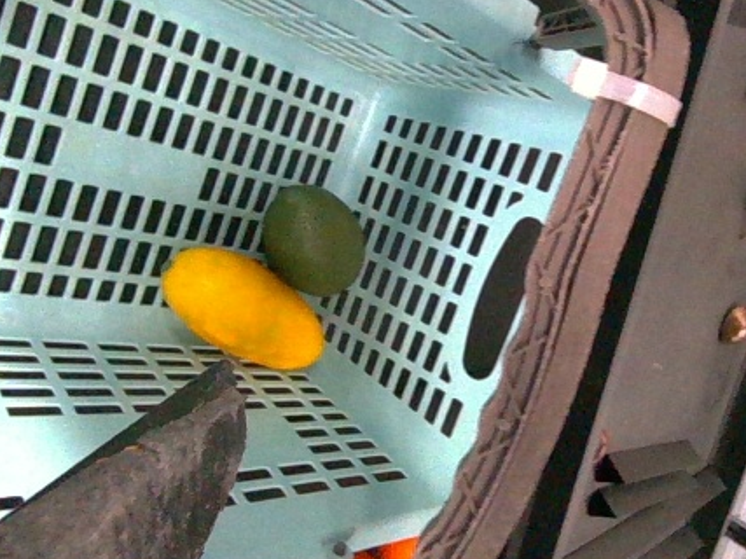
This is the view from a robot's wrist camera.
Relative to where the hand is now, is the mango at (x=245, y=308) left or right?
Left.
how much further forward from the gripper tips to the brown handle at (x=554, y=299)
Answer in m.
0.098 m.
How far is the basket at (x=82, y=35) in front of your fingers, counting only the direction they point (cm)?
29.0 cm.
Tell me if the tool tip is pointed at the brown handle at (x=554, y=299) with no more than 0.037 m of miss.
No.
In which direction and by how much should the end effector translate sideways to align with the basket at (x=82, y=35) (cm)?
20.9 cm to the left.
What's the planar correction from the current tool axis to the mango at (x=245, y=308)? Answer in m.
0.142 m to the left and 0.173 m down.
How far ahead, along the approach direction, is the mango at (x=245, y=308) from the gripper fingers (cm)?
26.9 cm.
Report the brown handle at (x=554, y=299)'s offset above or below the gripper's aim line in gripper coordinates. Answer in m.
0.052 m down.
